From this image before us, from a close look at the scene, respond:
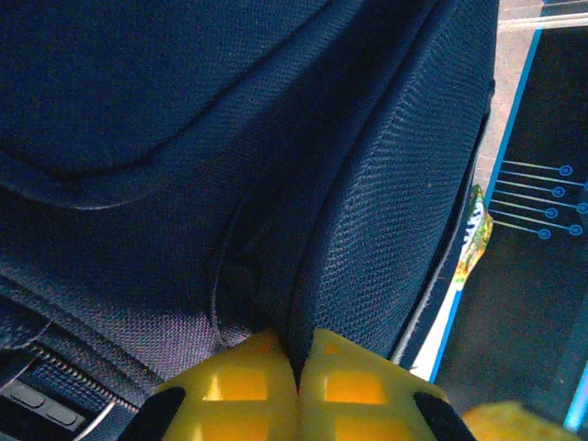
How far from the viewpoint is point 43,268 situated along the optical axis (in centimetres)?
7.3

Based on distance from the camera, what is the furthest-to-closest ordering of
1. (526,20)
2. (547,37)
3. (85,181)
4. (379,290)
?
(547,37) > (526,20) > (379,290) > (85,181)

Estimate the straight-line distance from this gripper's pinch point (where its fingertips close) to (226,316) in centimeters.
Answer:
2.2

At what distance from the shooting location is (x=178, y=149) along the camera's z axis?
8.3 centimetres

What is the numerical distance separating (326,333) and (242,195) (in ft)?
0.140

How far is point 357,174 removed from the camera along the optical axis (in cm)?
8.7

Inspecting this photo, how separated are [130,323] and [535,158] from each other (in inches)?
28.45

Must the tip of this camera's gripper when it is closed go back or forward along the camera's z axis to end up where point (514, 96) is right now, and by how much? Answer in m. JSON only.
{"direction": "forward", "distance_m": 0.482}

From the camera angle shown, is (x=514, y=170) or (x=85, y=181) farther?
(x=514, y=170)

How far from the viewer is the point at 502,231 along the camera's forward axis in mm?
656

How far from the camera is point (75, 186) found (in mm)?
72

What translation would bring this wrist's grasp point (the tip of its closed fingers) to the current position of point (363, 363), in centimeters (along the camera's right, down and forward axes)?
(1.3, -0.5, -2.1)

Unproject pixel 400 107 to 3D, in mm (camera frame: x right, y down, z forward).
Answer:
(28, -30, 94)

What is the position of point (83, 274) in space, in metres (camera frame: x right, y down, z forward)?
(-0.047, 0.012, 0.079)

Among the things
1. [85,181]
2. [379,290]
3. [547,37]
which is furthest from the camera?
[547,37]

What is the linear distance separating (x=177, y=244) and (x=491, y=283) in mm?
708

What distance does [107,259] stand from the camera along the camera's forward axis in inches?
3.19

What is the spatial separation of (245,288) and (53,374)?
51 millimetres

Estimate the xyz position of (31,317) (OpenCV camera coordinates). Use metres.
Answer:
(-0.057, 0.021, 0.076)

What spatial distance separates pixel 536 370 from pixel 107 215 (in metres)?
0.758

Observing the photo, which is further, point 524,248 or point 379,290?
point 524,248

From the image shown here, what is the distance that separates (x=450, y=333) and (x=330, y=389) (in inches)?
29.15

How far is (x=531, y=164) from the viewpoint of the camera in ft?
2.056

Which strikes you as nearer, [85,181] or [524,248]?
[85,181]

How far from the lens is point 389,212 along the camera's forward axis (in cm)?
10.2

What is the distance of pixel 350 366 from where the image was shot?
71mm

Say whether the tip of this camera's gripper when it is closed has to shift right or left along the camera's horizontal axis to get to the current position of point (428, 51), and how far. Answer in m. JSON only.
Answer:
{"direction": "right", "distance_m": 0.037}
